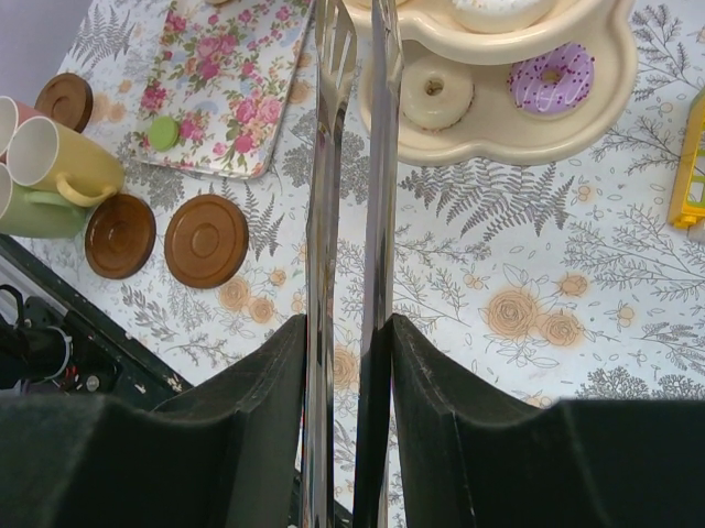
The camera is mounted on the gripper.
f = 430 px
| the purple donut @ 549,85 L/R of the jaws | right |
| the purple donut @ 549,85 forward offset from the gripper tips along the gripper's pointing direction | 0.271m |
